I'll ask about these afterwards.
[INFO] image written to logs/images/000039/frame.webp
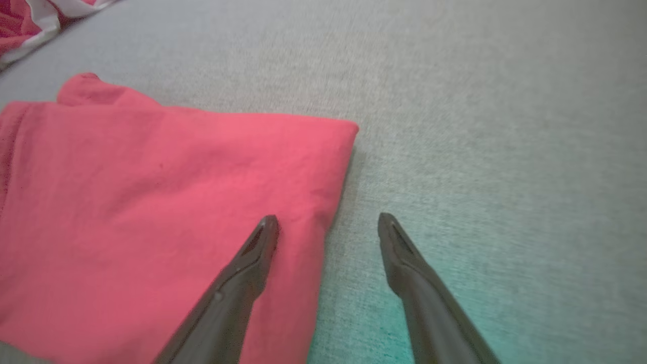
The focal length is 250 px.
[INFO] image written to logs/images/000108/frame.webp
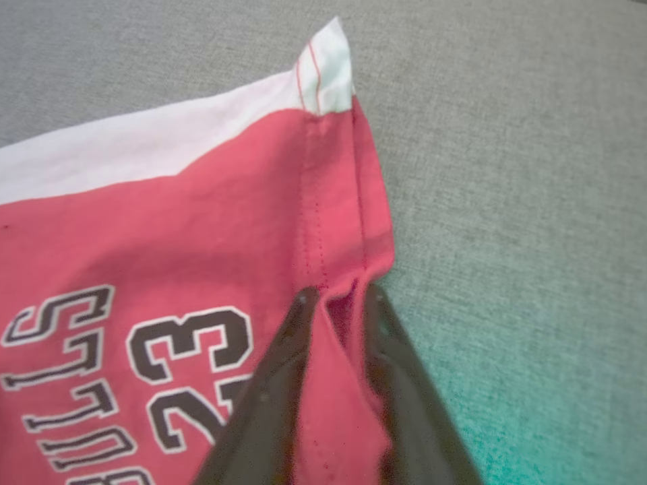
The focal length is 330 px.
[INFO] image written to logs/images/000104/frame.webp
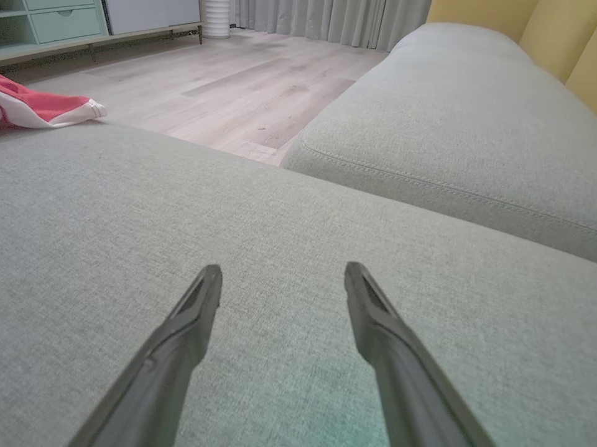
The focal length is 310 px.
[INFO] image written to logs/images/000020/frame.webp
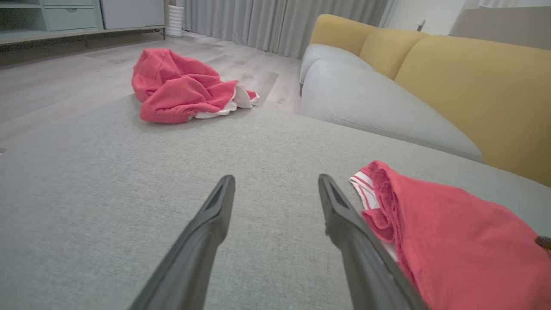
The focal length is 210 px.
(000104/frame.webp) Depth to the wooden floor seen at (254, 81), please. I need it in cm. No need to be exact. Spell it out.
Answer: one hundred ninety centimetres
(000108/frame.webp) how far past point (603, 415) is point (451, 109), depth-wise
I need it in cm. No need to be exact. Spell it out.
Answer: four centimetres
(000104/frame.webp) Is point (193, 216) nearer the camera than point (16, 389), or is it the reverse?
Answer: point (16, 389)
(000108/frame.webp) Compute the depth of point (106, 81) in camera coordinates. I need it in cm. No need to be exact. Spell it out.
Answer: fifteen centimetres
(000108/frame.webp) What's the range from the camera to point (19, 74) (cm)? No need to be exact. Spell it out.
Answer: sixteen centimetres
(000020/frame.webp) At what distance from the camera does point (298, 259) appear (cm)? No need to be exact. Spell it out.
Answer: eighteen centimetres
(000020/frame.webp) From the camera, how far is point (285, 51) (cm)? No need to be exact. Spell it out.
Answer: three hundred forty-three centimetres
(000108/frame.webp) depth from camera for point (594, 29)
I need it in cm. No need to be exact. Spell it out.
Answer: fourteen centimetres
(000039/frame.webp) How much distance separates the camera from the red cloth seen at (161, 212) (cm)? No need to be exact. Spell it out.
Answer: twelve centimetres
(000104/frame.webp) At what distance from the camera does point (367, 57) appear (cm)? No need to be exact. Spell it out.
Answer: two hundred eighty-three centimetres
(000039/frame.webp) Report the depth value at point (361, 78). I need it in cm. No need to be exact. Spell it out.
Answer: seventeen centimetres
